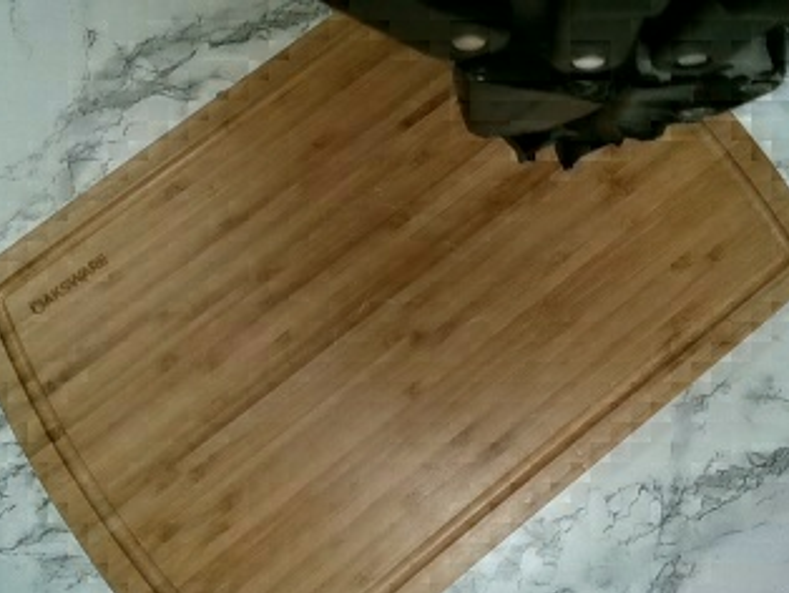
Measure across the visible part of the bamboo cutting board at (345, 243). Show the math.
True span ≈ 29.6 cm
Opposite edges: (232, 88), (538, 508)
Span in pixels = sqrt((538 - 232)^2 + (508 - 88)^2) = 520 px
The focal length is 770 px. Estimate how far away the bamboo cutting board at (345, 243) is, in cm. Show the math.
Depth = focal length * true span / span in pixels = 770 * 29.6 / 520 = 43.8 cm
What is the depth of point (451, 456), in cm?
40.9
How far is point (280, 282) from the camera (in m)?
0.43
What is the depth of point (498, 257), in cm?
43.1
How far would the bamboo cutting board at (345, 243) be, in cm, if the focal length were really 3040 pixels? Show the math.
Depth = focal length * true span / span in pixels = 3040 * 29.6 / 520 = 173.0 cm
